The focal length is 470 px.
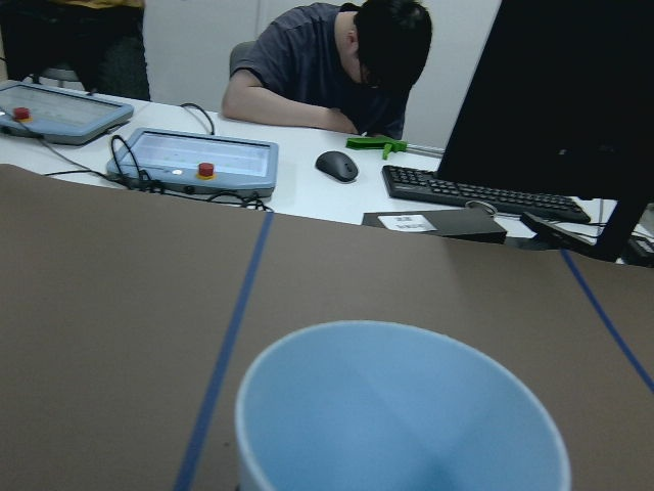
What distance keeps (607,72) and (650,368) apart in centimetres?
39.5

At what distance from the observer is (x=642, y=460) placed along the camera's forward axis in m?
0.363

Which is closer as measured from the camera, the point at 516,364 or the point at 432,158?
the point at 516,364

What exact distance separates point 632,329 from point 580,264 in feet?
0.413

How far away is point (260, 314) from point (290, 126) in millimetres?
850

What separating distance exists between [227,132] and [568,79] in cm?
74.0

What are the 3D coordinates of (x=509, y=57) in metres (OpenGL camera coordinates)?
(0.235, 0.239, -0.606)

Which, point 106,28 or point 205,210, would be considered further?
point 106,28

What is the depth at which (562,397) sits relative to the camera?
0.408 meters

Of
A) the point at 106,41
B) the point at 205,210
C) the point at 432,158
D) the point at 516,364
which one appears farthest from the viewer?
the point at 106,41

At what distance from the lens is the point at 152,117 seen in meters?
1.125

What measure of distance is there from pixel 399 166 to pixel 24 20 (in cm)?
118.0

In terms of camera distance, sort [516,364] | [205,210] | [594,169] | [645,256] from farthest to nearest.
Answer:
[645,256] > [594,169] > [205,210] > [516,364]

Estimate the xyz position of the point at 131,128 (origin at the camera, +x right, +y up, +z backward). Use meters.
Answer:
(-0.431, 0.254, -1.038)

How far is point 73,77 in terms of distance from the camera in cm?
144.6

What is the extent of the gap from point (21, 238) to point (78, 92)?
76.8 centimetres

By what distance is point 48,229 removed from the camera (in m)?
0.499

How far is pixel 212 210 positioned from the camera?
1.929 ft

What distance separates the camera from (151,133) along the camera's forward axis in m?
0.958

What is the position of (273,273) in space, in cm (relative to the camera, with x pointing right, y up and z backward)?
(-5.7, -3.1, -49.6)

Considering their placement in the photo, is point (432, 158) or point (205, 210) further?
point (432, 158)

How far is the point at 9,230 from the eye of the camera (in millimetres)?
487

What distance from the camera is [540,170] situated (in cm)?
71.2
